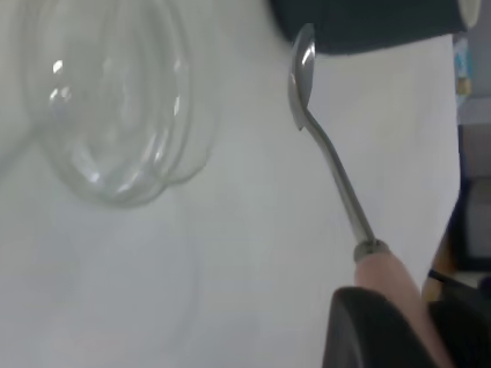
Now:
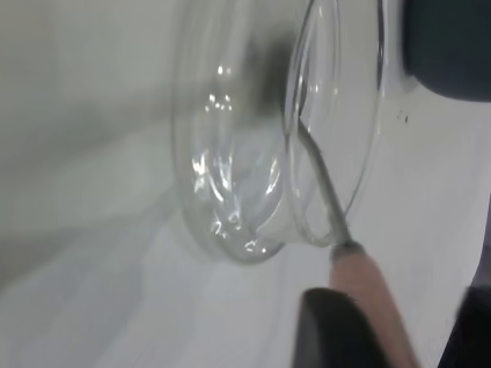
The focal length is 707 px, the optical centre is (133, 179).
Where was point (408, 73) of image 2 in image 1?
[289, 41]
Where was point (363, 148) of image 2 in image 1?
[249, 112]
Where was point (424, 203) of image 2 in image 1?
[347, 152]
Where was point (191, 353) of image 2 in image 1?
[89, 294]
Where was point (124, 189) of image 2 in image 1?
out of view
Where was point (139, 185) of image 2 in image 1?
[3, 166]
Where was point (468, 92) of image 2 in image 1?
[336, 49]
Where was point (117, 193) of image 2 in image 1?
out of view
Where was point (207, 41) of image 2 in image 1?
[46, 50]
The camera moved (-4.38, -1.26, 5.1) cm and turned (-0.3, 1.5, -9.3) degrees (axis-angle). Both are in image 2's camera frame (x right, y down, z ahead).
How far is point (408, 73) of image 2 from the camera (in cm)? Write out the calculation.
In image 1: (289, 41)
Lens distortion: small
Corrected for the turn = (289, 41) rotated by (0.3, -1.5, 9.3) degrees = (290, 63)
Disparity in x = 290 - 408 = -118 px
Pixels from centre = 290 - 133 = 157 px
Depth = (focal length * move right - pixels from centre * move ahead) / disparity = (707 * (-4.38) - 157 * 5.1) / (-118) = (-3096.66 - 800.7) / (-118) = -3897.36 / (-118) = 33.0 cm
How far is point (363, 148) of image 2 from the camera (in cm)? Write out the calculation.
In image 1: (249, 112)
Lens distortion: small
Corrected for the turn = (249, 112) rotated by (0.3, -1.5, 9.3) degrees = (240, 127)
Disparity in x = 240 - 363 = -123 px
Pixels from centre = 240 - 133 = 107 px
Depth = (focal length * move right - pixels from centre * move ahead) / disparity = (707 * (-4.38) - 107 * 5.1) / (-123) = (-3096.66 - 545.7) / (-123) = -3642.36 / (-123) = 29.6 cm
